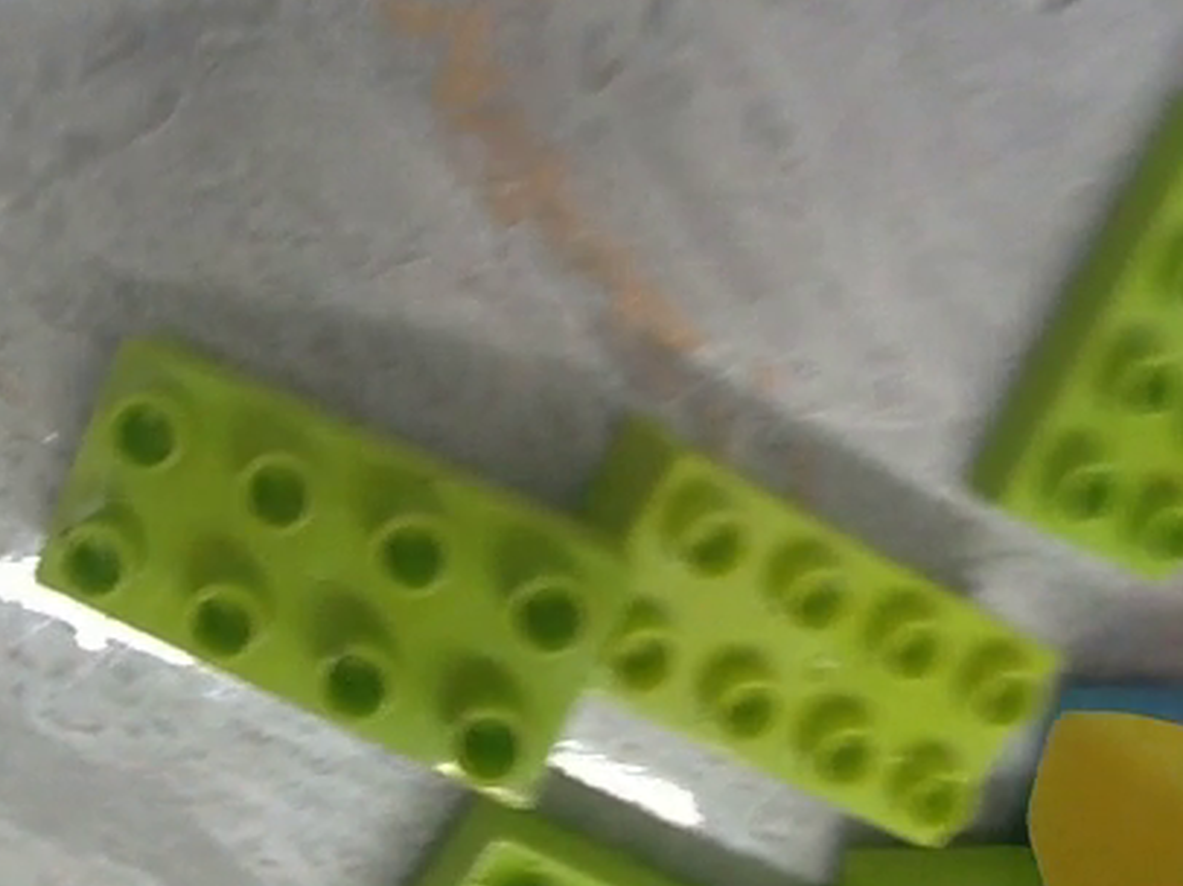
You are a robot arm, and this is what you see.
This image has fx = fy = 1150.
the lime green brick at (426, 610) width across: 3 cm.
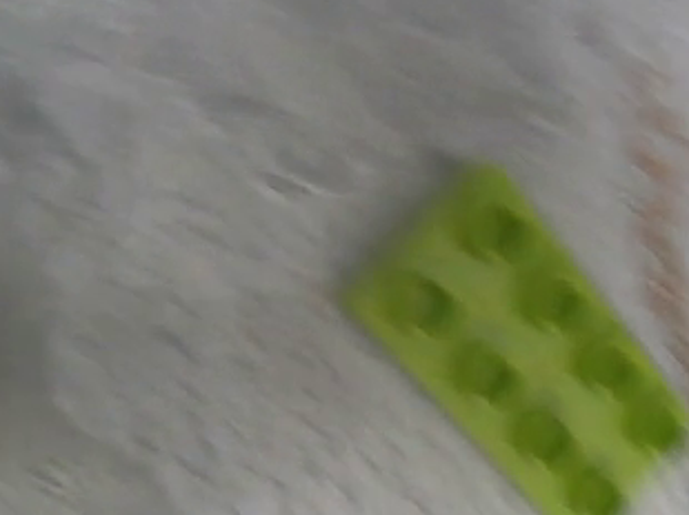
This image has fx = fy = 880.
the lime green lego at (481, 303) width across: 3 cm.
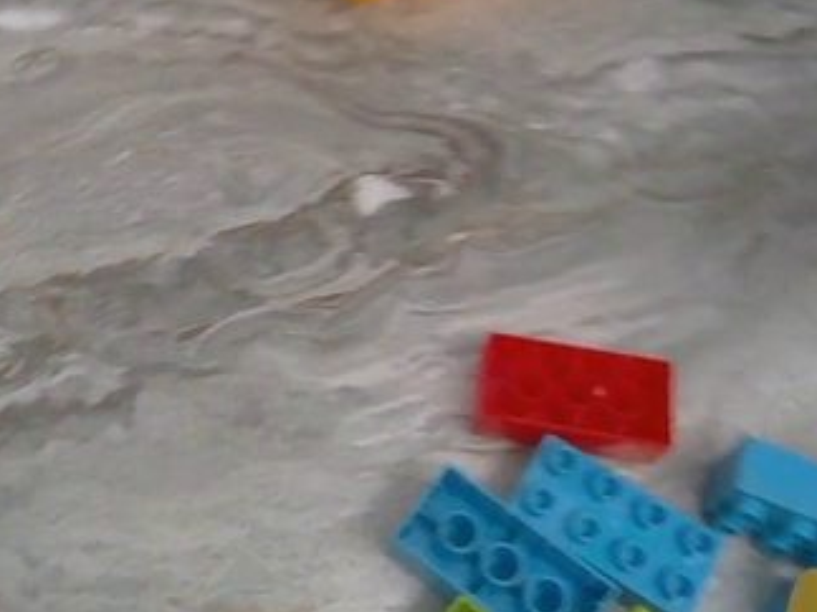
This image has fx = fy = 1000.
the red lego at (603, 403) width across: 3 cm.
